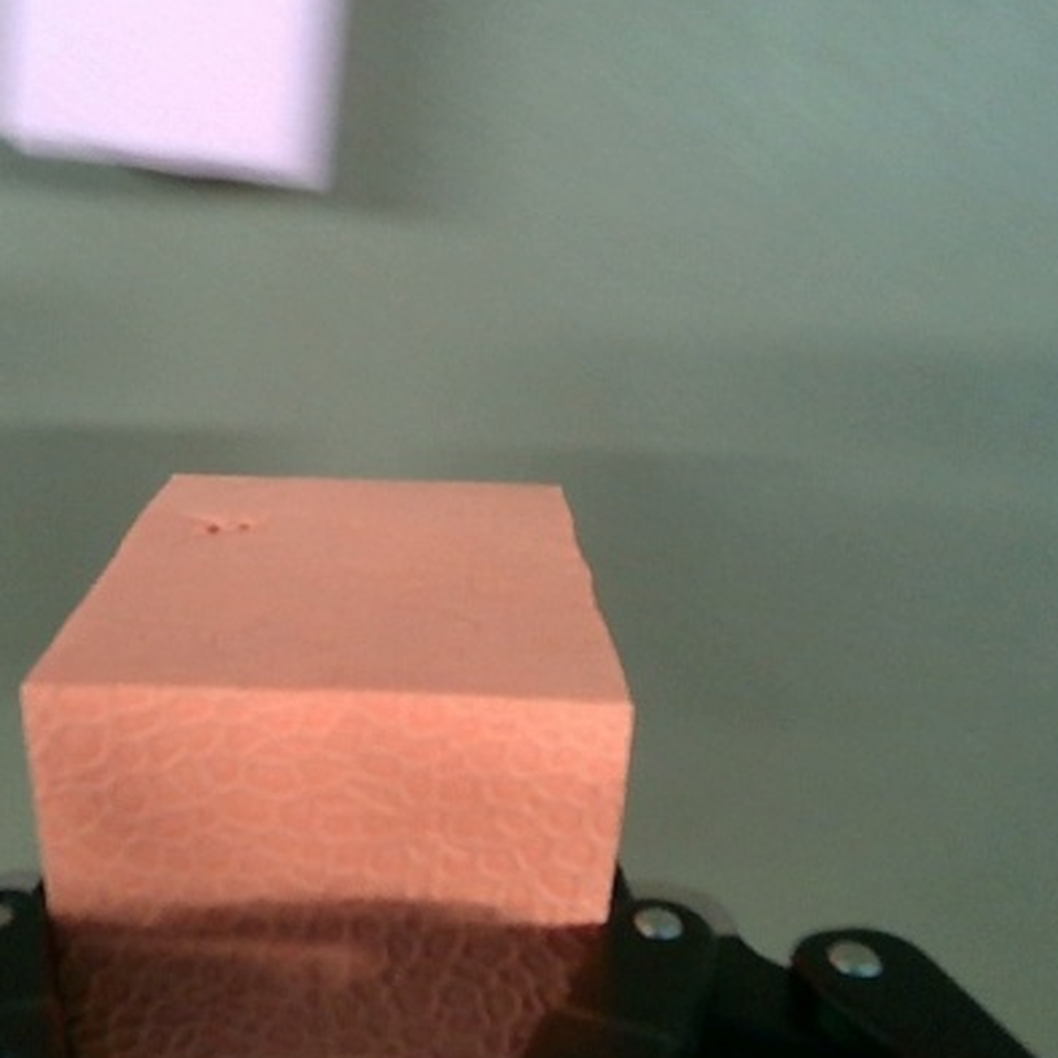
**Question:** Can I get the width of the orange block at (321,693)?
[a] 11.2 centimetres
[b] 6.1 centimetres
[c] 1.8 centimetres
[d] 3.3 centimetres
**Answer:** [b]

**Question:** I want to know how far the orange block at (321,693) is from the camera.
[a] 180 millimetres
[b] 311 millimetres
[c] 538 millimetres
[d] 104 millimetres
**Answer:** [d]

